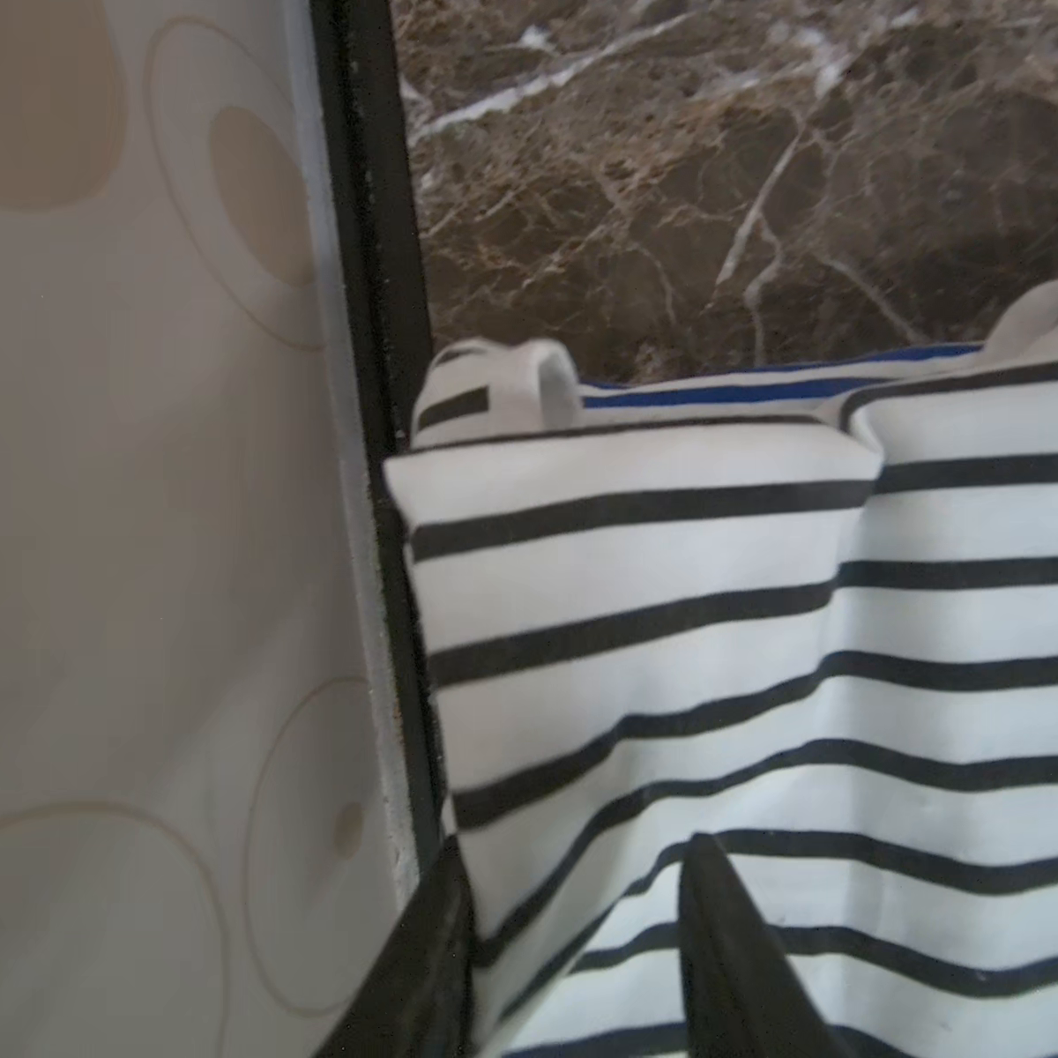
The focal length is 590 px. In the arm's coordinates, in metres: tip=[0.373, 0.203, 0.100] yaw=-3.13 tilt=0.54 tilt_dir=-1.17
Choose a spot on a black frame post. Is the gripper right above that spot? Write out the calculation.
Black frame post: pixel (371, 368)
Where the gripper would land: (644, 711)
Offset right in the image ≈ -0.116 m
Offset up in the image ≈ 0.117 m
Image right, in the arm's axes = (cos(yaw), sin(yaw)) = (cos(-3.13), sin(-3.13)) = (-1.000, -0.012)
Image up, in the arm's axes = (-sin(yaw), cos(yaw)) = (0.012, -1.000)
Move = offset right × image right + offset up × image up = -0.116 × (-1.000, -0.012) + 0.117 × (0.012, -1.000) = (0.117, -0.116) m
New position = tip + move = (0.373, 0.203) + (0.117, -0.116) = (0.490, 0.087) m
Distance to move = √(0.117² + (-0.116)²) = 0.165 m
Lined up (within 0.02 m)? 0.165 ≥ 0.02, so no
